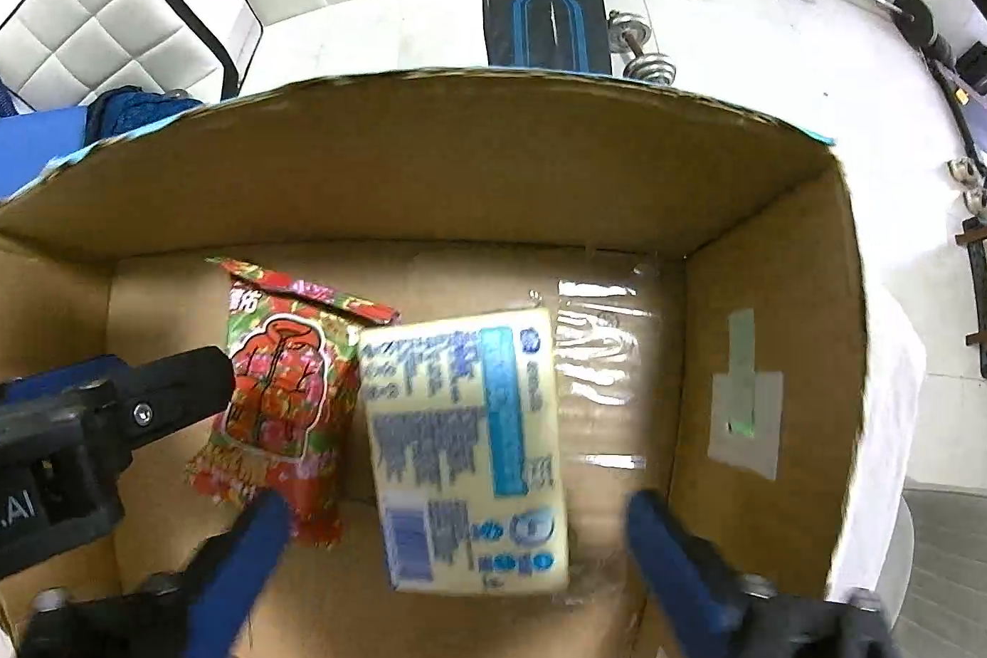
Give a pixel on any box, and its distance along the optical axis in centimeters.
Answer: x=764, y=286, 10.0 centimetres
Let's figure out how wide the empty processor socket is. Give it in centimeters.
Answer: I can't tell, because I don't see any empty processor socket.
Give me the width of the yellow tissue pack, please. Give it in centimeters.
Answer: 5.7 centimetres
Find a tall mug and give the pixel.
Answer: I'd need a view that shows the tall mug, and this one doesn't.
